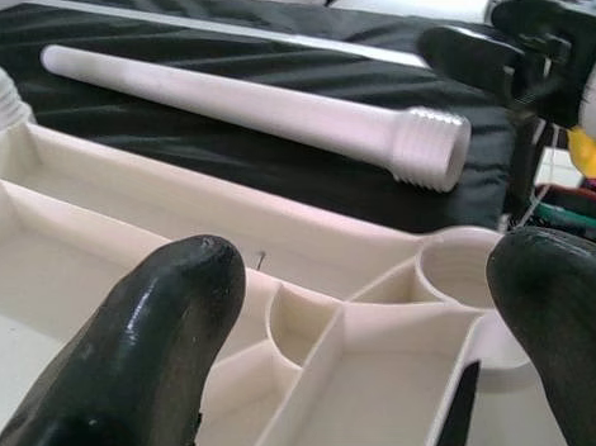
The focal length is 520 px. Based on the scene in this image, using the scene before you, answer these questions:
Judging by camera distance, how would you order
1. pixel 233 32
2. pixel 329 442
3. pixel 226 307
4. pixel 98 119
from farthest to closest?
pixel 233 32 → pixel 98 119 → pixel 329 442 → pixel 226 307

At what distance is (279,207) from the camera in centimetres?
29.1

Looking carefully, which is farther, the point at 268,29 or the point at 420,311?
the point at 268,29

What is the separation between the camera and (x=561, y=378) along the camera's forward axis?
0.078 meters

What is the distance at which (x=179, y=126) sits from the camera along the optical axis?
430mm

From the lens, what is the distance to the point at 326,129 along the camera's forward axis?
371 mm

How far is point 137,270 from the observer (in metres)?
0.079

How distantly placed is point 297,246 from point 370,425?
0.373ft

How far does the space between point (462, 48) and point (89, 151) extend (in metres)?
0.237

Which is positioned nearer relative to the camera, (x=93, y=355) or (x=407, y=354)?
(x=93, y=355)

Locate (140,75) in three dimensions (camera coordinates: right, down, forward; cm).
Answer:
(-13.3, -12.5, 44.3)

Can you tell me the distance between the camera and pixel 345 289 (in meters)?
0.276

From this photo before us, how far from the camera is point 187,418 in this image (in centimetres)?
7.4

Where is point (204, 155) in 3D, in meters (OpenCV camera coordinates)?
(-0.071, -0.052, 0.399)

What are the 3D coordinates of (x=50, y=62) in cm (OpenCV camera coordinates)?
(-23.1, -14.9, 49.3)

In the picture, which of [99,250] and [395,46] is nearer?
[99,250]

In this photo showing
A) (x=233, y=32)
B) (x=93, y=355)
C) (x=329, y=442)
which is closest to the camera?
(x=93, y=355)

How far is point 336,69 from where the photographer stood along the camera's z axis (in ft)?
1.740

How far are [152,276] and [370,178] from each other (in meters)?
0.313

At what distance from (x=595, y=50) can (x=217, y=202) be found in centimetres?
21.5

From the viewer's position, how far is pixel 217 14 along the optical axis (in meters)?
0.652

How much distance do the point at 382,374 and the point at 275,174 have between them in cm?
19.6

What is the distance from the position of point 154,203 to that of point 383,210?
0.150 metres
